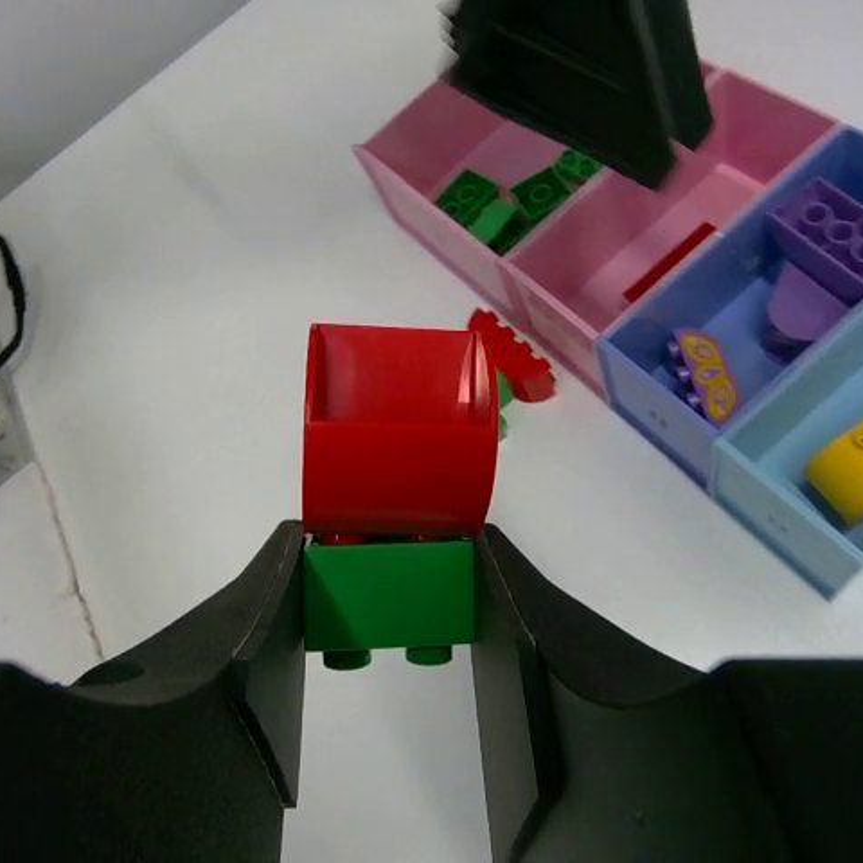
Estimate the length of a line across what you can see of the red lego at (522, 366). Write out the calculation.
True size ≈ 6.6 cm
Opposite edges: (483, 309), (545, 399)
Size in pixels = √((545 − 483)² + (399 − 309)²) = 109 px
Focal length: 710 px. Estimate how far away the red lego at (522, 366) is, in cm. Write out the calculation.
Distance from the camera = focal length × true size ÷ size in pixels = 710 × 6.6 ÷ 109 = 43.0 cm
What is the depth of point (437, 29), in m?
0.591
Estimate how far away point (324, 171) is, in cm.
56.8
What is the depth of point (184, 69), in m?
0.702
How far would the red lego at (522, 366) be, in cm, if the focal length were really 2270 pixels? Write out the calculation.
Distance from the camera = focal length × true size ÷ size in pixels = 2270 × 6.6 ÷ 109 = 137.4 cm
